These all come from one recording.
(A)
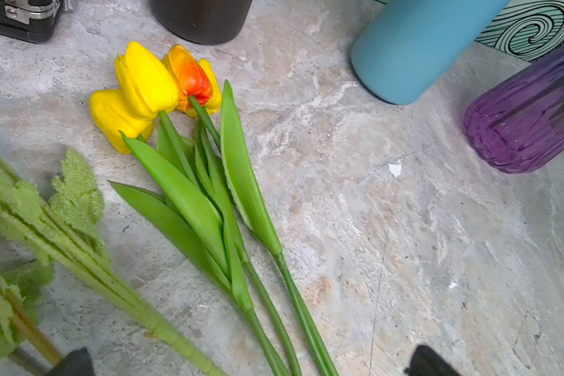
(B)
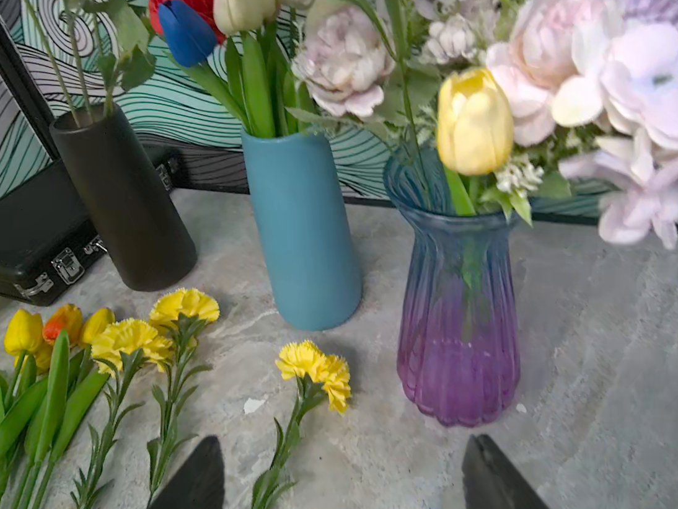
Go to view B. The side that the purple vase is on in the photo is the right.
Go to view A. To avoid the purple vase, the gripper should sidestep left.
